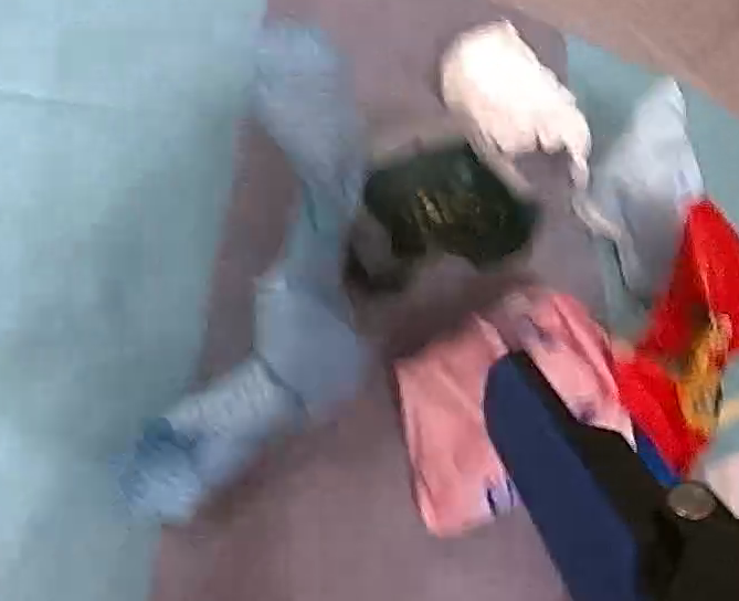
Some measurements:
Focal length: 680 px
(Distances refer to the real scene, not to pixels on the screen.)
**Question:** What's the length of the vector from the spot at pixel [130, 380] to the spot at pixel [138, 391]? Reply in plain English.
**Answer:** The real-world distance between the spot at pixel [130, 380] and the spot at pixel [138, 391] is approximately 0.4 cm.

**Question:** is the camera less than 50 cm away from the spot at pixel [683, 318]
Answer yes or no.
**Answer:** yes

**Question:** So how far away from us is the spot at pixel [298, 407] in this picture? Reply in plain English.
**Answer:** The distance between the lens and the spot at pixel [298, 407] is 20.3 cm.

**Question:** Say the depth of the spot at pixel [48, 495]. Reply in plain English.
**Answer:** From the viewpoint of this photo, the spot at pixel [48, 495] is 17.9 cm away.

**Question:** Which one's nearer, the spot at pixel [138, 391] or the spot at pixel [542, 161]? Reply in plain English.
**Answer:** In the comparison between the spot at pixel [138, 391] and the spot at pixel [542, 161], the closer to the camera is the spot at pixel [138, 391].

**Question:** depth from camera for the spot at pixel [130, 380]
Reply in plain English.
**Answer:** The spot at pixel [130, 380] has a depth from the camera of 20.2 cm.

